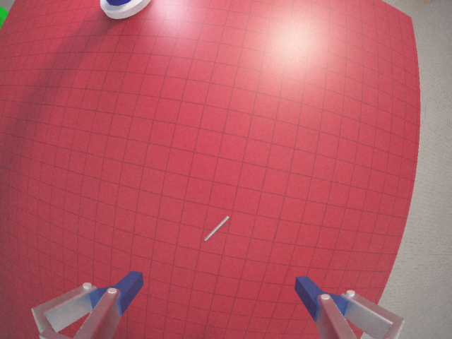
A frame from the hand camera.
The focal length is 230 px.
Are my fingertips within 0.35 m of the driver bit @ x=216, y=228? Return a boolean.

True

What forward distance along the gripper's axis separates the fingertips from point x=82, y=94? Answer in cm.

Approx. 16 cm.

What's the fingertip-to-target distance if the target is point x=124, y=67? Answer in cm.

Approx. 30 cm.

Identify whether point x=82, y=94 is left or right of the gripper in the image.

Left.

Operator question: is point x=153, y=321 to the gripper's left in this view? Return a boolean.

True

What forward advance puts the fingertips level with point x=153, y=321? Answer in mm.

Approx. 167 mm.

